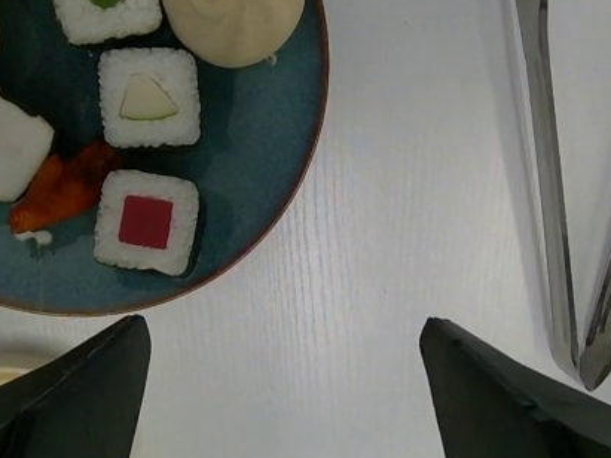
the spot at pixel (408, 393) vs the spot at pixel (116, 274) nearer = The spot at pixel (116, 274)
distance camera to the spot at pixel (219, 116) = 10 inches
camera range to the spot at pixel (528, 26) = 12 inches
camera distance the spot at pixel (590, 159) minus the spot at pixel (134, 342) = 7 inches
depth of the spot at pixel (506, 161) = 12 inches
